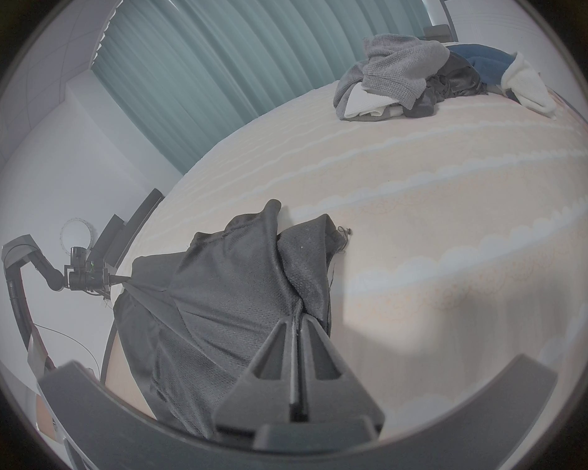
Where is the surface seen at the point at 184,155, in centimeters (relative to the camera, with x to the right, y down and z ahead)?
(-153.3, -110.6, 184.4)

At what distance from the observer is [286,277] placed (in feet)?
0.361

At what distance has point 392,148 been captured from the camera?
15.2 centimetres

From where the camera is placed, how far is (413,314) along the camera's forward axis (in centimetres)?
7.0

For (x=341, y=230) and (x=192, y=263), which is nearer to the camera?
(x=341, y=230)

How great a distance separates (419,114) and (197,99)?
78.95 inches

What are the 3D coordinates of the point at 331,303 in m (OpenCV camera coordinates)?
(0.023, 0.043, 0.096)

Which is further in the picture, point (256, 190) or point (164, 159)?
point (164, 159)

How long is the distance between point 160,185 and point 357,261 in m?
2.719

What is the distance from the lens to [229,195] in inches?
10.95

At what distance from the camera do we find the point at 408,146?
0.143m

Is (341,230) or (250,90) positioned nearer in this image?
(341,230)

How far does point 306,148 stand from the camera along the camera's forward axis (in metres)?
0.242

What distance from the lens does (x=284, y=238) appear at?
12.3cm

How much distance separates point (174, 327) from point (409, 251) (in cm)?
22.7

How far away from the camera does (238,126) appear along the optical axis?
144.1cm

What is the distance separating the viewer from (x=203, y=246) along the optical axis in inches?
7.51

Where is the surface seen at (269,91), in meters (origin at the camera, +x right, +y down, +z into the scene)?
(-0.210, -1.254, 1.118)

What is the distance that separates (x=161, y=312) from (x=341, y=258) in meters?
0.225

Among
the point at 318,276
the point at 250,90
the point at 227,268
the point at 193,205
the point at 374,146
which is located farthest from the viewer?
the point at 250,90

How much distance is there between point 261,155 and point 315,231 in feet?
0.989

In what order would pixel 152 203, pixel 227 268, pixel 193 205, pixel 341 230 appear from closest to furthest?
pixel 341 230 → pixel 227 268 → pixel 193 205 → pixel 152 203

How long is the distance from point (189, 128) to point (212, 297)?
2.239m
